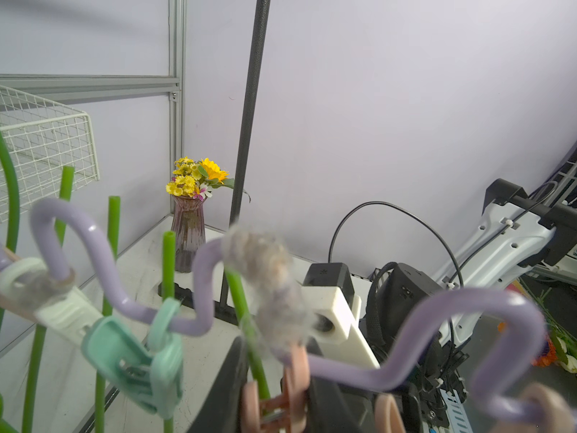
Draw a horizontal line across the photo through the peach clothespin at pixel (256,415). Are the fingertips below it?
No.
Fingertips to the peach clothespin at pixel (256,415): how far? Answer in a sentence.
Right now, the peach clothespin at pixel (256,415) is 37 mm from the gripper tips.
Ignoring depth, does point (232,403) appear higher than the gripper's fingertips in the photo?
No.
